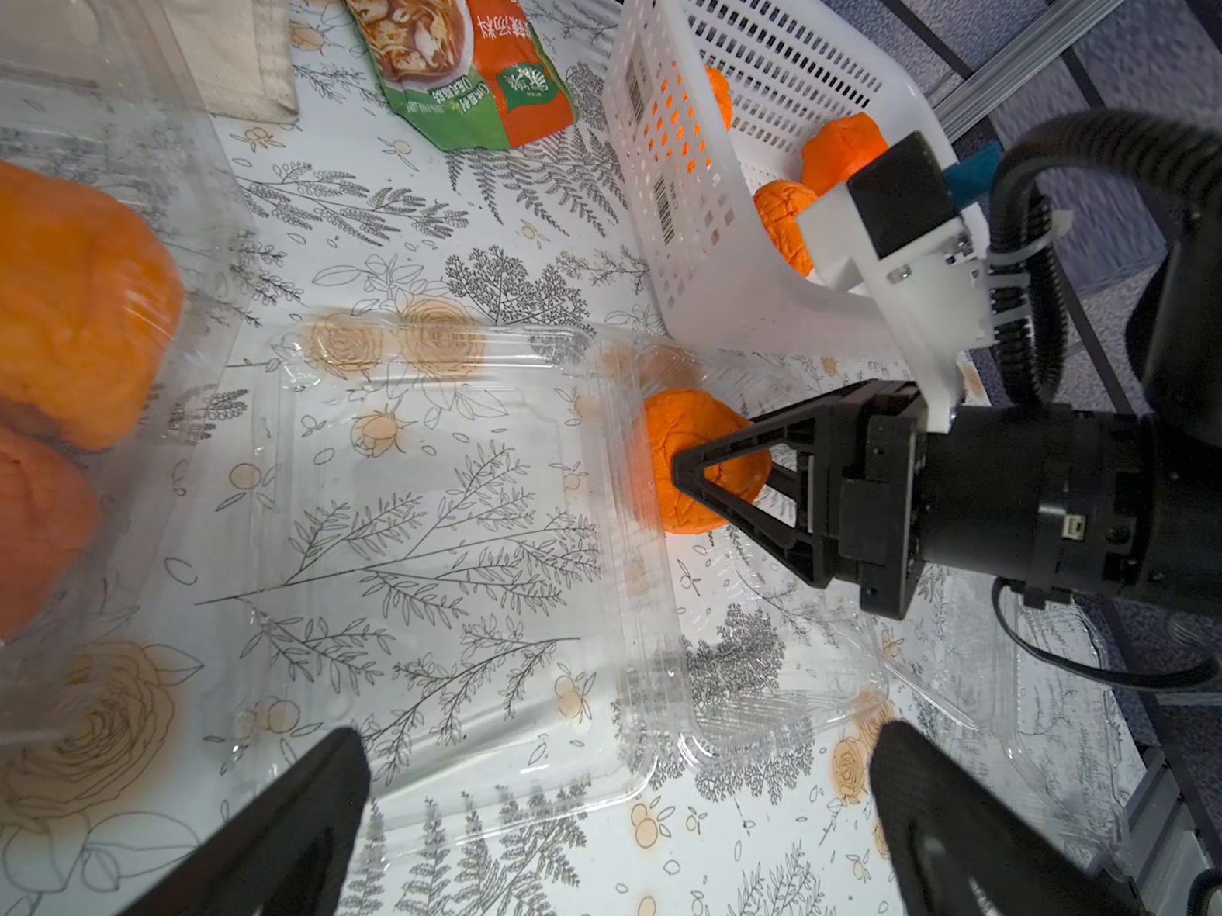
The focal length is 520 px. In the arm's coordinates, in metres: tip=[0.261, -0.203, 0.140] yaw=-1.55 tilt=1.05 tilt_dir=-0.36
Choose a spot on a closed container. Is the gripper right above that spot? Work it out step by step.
Closed container: at (127, 254)
Where the gripper would land: (426, 740)
Offset right in the picture ≈ -0.108 m
Offset up in the picture ≈ 0.101 m
Picture right, in the arm's axes = (cos(yaw), sin(yaw)) = (cos(-1.55), sin(-1.55)) = (0.021, -1.000)
Picture up, in the arm's axes = (-sin(yaw), cos(yaw)) = (1.000, 0.021)
Move = offset right * picture right + offset up * picture up = -0.108 * (0.021, -1.000) + 0.101 * (1.000, 0.021) = (0.099, 0.110) m
Target = tip + move = (0.261, -0.203) + (0.099, 0.110) = (0.360, -0.093) m
Length of the move = sqrt(0.099^2 + 0.110^2) = 0.148 m
Lined up (within 0.02 m)? 0.148 >= 0.02, so no
